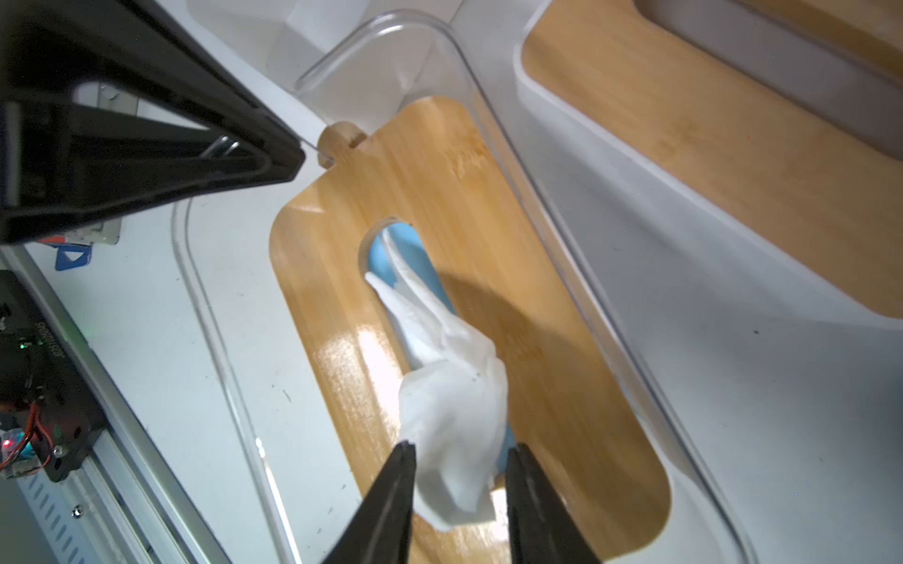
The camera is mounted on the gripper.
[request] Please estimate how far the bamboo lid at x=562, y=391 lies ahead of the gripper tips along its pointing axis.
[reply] About 0.021 metres
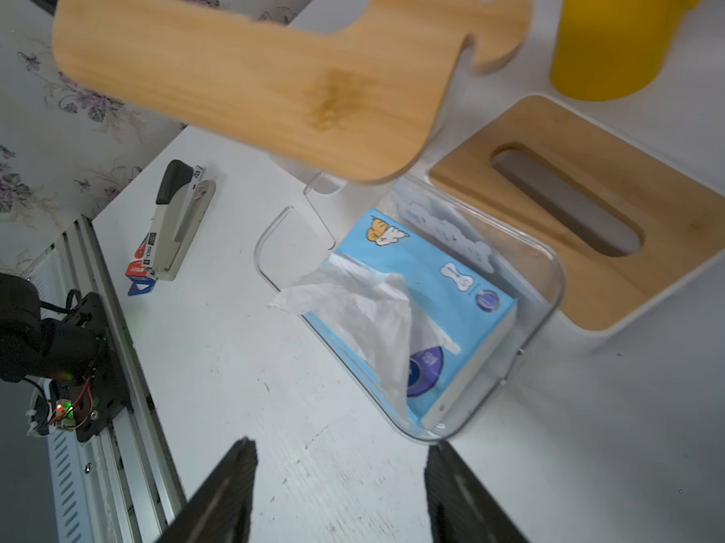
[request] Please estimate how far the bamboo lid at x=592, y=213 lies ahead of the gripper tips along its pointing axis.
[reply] About 0.158 metres
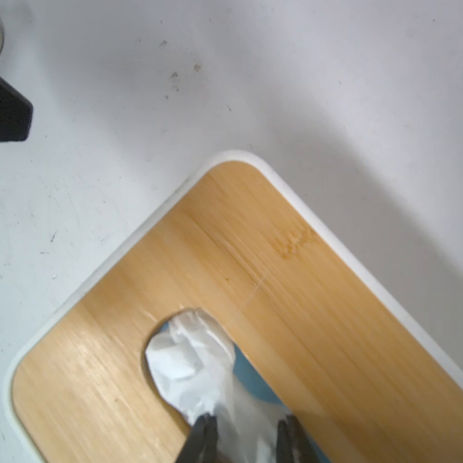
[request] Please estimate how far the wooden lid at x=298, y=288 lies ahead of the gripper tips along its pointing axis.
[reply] About 0.018 metres
